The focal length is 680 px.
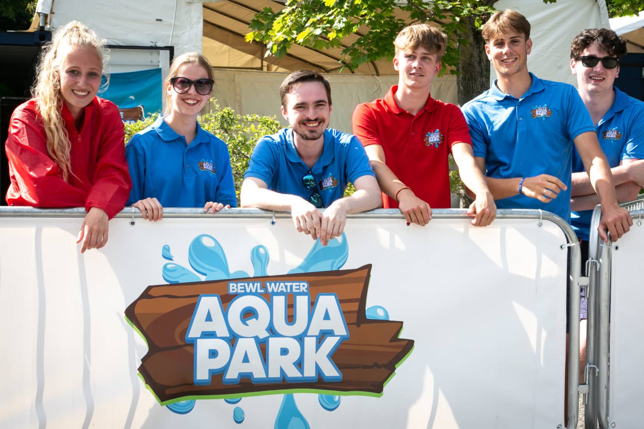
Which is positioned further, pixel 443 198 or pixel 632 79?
pixel 632 79

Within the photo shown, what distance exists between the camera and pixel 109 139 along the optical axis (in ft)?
10.8

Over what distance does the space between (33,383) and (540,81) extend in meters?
2.92

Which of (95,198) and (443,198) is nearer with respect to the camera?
(95,198)

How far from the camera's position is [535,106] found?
3.58 metres

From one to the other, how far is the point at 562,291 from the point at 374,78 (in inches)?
416

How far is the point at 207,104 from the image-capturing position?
36.9ft

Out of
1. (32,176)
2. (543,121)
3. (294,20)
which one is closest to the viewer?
(32,176)

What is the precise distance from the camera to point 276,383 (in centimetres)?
310

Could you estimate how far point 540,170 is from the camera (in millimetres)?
3536

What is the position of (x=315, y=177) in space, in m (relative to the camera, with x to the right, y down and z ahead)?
(-0.04, -0.19, 3.50)

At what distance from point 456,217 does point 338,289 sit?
0.65 metres

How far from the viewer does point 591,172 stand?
3339 millimetres

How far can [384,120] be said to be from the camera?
12.1 ft

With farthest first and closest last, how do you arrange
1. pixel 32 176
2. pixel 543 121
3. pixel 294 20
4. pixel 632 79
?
pixel 632 79 → pixel 294 20 → pixel 543 121 → pixel 32 176

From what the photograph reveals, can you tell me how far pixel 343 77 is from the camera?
13.2 meters

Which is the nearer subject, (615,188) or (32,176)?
(32,176)

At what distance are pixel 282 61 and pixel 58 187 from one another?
12.7 metres

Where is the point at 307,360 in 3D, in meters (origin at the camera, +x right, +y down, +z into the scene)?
(-0.07, 0.66, 3.10)

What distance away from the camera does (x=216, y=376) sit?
309 cm

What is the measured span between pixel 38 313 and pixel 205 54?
38.9ft

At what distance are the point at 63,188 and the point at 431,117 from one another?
1.90 m

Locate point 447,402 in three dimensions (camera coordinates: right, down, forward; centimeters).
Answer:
(58, 87, 313)
